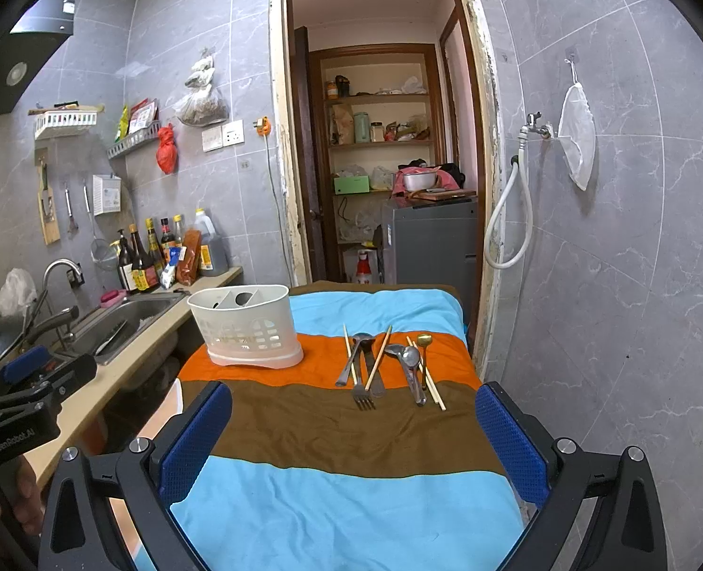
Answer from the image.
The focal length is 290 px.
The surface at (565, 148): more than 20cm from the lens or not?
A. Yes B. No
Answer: A.
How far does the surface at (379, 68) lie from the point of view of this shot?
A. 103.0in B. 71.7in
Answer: B.
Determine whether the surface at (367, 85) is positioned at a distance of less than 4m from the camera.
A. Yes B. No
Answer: A.
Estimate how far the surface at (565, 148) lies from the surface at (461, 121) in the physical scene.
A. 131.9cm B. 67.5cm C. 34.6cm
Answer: A.
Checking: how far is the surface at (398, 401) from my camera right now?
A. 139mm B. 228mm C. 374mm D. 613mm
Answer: C.
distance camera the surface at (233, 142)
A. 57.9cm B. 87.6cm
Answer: B.
